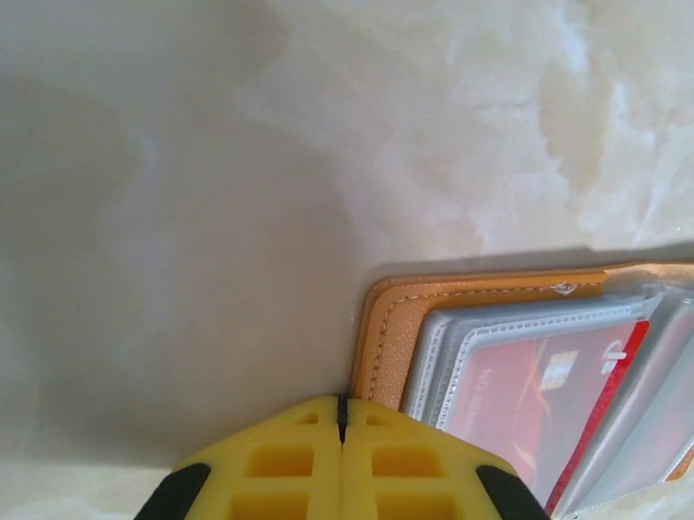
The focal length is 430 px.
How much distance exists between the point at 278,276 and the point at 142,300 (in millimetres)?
22

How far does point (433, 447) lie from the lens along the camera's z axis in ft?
0.228

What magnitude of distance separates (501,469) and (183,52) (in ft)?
0.238

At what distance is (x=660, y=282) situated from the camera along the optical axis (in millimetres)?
109

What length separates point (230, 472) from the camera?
0.203 feet

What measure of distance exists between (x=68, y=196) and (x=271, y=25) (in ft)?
0.115

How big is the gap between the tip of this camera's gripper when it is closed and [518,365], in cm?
4.1

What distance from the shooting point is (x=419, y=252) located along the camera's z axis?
81 mm

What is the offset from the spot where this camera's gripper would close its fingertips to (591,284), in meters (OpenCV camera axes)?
(0.058, -0.029, 0.006)

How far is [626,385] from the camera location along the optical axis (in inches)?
4.61

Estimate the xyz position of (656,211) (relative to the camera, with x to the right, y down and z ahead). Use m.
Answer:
(0.076, -0.012, 0.101)

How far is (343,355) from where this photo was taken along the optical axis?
3.42 inches

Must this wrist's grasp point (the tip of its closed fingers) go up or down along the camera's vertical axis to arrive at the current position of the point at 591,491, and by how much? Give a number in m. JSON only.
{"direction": "down", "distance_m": 0.042}

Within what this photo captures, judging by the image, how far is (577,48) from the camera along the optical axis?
7.3 cm

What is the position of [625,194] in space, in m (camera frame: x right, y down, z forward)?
(0.064, -0.016, 0.095)

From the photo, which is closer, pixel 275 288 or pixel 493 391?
pixel 275 288

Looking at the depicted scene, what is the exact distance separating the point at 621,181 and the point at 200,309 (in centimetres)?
9.1

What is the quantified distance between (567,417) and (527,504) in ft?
0.225

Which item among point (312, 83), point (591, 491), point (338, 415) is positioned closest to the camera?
point (312, 83)

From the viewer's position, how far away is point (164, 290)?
0.067m

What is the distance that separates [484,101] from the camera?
0.071 metres

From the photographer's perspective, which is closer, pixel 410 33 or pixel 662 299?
pixel 410 33

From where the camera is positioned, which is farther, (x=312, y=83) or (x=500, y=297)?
(x=500, y=297)

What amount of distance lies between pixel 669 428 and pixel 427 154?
0.141 metres

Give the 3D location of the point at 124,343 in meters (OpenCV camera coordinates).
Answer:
(-0.035, 0.013, 0.069)

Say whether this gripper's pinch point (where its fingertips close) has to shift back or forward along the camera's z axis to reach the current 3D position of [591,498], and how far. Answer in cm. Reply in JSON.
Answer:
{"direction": "forward", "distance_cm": 5.2}

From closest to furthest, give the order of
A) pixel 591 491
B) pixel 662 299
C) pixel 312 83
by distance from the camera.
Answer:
pixel 312 83
pixel 662 299
pixel 591 491
